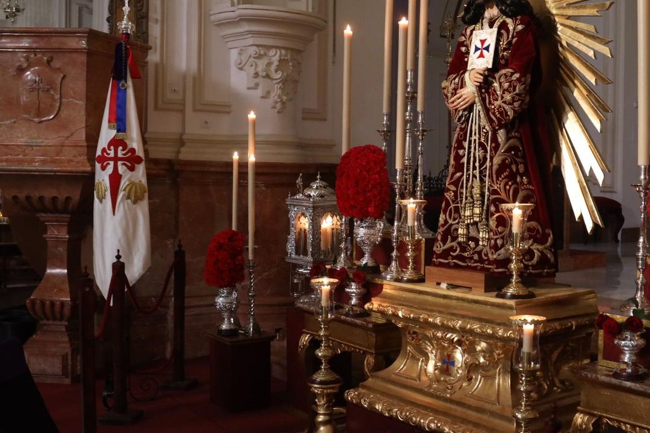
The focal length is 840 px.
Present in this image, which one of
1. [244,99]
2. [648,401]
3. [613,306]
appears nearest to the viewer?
[648,401]

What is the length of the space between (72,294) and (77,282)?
1884 millimetres

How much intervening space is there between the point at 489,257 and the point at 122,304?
7.93ft

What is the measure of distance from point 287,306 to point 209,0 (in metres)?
2.45

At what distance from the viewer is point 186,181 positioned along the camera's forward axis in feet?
21.5

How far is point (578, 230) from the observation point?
9.40m

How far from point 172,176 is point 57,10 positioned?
5511mm

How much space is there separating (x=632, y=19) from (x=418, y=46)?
22.0 feet

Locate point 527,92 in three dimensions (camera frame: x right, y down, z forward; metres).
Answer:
(0.84, -0.52, 3.41)

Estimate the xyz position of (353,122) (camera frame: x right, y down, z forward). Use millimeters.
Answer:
(252, -806, 7192)

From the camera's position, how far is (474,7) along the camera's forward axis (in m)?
3.60

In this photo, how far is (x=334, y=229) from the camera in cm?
550

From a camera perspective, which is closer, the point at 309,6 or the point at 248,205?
the point at 248,205

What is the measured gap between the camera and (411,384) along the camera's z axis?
12.1 feet

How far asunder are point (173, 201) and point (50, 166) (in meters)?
1.00

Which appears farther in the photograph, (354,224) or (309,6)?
(309,6)

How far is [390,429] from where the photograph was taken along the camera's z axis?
3662mm

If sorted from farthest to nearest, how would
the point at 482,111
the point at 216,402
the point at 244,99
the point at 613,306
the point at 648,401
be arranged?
1. the point at 244,99
2. the point at 216,402
3. the point at 613,306
4. the point at 482,111
5. the point at 648,401

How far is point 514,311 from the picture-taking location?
316cm

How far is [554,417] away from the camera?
216 cm

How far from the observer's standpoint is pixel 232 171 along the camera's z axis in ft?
21.4

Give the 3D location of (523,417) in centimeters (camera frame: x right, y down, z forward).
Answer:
(67, 68, 279)

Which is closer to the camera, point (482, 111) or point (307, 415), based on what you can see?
point (482, 111)
